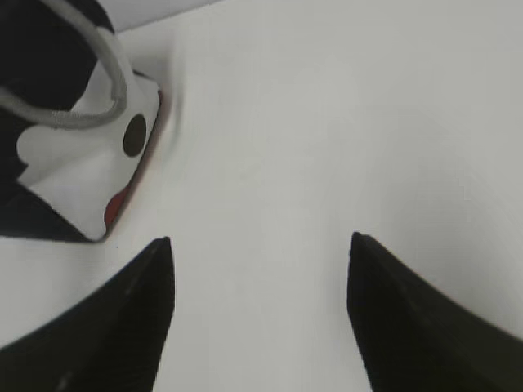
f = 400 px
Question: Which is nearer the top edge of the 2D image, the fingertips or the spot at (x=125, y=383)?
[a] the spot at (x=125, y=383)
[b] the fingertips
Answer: [b]

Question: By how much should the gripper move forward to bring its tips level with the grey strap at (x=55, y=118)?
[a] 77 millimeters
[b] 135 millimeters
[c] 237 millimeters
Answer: [c]

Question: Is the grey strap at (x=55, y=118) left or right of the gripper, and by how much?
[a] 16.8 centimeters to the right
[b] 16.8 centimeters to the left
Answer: [b]

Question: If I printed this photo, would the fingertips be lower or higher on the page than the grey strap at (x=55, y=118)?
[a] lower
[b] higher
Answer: [a]

